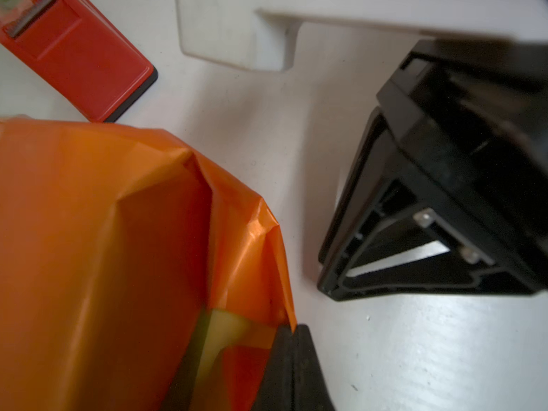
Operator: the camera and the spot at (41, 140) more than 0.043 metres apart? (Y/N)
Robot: Y
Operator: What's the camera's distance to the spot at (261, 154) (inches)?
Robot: 6.5
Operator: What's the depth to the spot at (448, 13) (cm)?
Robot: 4.8
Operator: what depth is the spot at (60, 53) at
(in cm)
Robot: 15.6
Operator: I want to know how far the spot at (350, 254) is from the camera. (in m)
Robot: 0.099
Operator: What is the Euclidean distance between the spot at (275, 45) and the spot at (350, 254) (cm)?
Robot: 7.8
